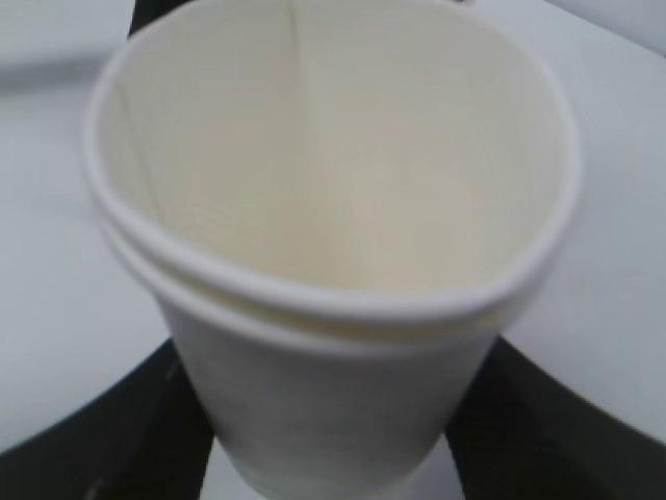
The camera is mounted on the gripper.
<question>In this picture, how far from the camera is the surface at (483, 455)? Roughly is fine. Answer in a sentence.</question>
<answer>It's about 0.09 m away.</answer>
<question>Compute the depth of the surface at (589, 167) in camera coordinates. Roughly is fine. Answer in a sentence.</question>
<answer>It's about 0.31 m away.</answer>
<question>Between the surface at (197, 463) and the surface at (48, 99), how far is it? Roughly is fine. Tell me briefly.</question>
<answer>Straight line: 0.36 m.</answer>
